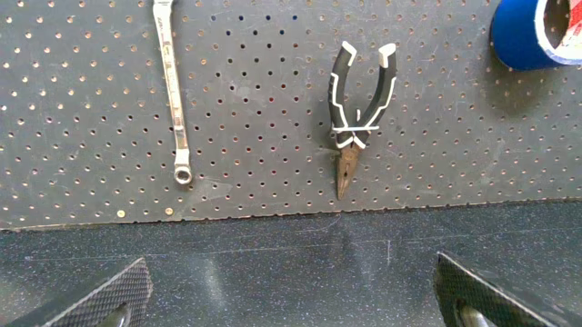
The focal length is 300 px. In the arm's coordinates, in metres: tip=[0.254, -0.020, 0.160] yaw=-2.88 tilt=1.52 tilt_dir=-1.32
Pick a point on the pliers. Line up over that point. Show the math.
Pliers: at (348, 133)
Where the gripper would land: below the picture
Error right in the picture: about 0.050 m
Error up in the picture: about 0.198 m
Picture right, in the arm's axes = (cos(yaw), sin(yaw)) = (cos(-2.88), sin(-2.88)) = (-0.966, -0.259)
Picture up, in the arm's axes = (-sin(yaw), cos(yaw)) = (0.259, -0.966)
Move = error right * picture right + error up * picture up = 0.050 * (-0.966, -0.259) + 0.198 * (0.259, -0.966) = (0.003, -0.204) m
Target = tip + move = (0.254, -0.020) + (0.003, -0.204) = (0.257, -0.224) m
Length of the move = sqrt(0.003^2 + (-0.204)^2) = 0.204 m
Lined up already (within 0.02 m)? 0.204 >= 0.02, so no
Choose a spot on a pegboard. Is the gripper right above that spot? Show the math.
Pegboard: at (476, 141)
Where the gripper would land: below the picture
Error right in the picture: about 0.203 m
Error up in the picture: about 0.246 m
Picture right, in the arm's axes = (cos(yaw), sin(yaw)) = (cos(-2.88), sin(-2.88)) = (-0.966, -0.259)
Picture up, in the arm's axes = (-sin(yaw), cos(yaw)) = (0.259, -0.966)
Move = error right * picture right + error up * picture up = 0.203 * (-0.966, -0.259) + 0.246 * (0.259, -0.966) = (-0.132, -0.290) m
Target = tip + move = (0.254, -0.020) + (-0.132, -0.290) = (0.122, -0.310) m
Length of the move = sqrt((-0.132)^2 + (-0.290)^2) = 0.319 m
Lined up (within 0.02 m)? 0.319 >= 0.02, so no
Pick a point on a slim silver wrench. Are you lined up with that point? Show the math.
Slim silver wrench: at (185, 173)
Where the gripper would land: below the picture
Error right in the picture: about -0.116 m
Error up in the picture: about 0.196 m
Picture right, in the arm's axes = (cos(yaw), sin(yaw)) = (cos(-2.88), sin(-2.88)) = (-0.966, -0.259)
Picture up, in the arm's axes = (-sin(yaw), cos(yaw)) = (0.259, -0.966)
Move = error right * picture right + error up * picture up = -0.116 * (-0.966, -0.259) + 0.196 * (0.259, -0.966) = (0.163, -0.159) m
Target = tip + move = (0.254, -0.020) + (0.163, -0.159) = (0.417, -0.179) m
Length of the move = sqrt(0.163^2 + (-0.159)^2) = 0.228 m
Lined up (within 0.02 m)? 0.228 >= 0.02, so no
